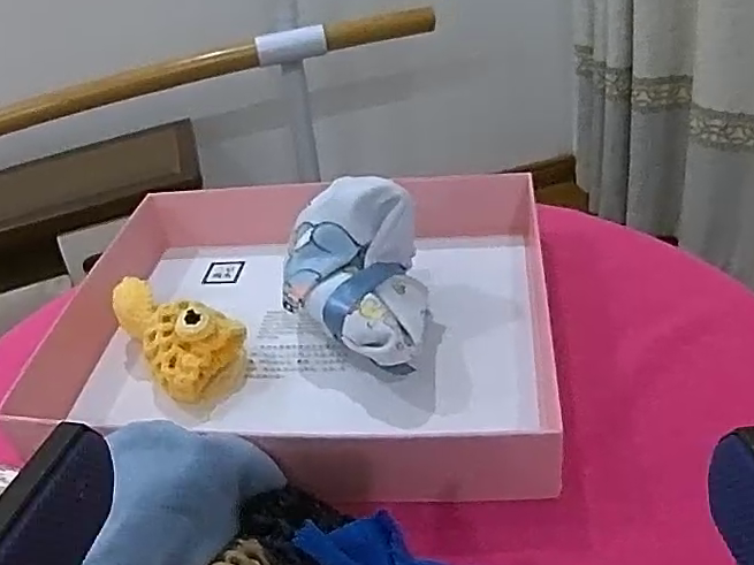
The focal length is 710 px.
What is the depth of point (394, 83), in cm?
174.8
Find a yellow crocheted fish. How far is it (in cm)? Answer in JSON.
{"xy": [185, 352], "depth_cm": 38.3}
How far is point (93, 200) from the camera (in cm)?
126.9
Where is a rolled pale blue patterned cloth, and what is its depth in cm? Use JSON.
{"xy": [356, 283], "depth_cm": 38.3}
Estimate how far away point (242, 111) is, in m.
1.620
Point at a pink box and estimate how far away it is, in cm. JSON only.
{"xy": [298, 448], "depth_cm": 29.9}
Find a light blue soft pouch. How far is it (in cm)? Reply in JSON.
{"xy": [162, 528], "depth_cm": 24.6}
